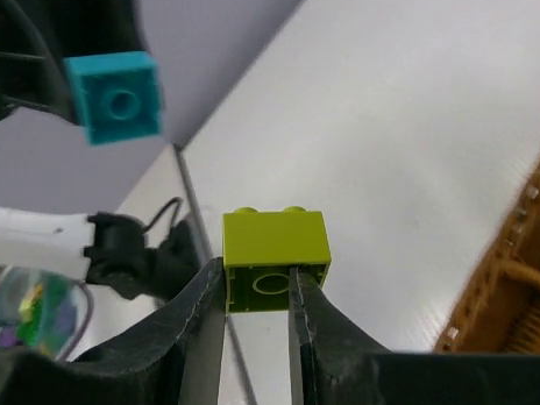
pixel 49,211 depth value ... 33 inches
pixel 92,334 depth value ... 31 inches
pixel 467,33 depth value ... 18 inches
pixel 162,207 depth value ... 29 inches
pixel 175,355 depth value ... 3 inches
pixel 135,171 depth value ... 33 inches
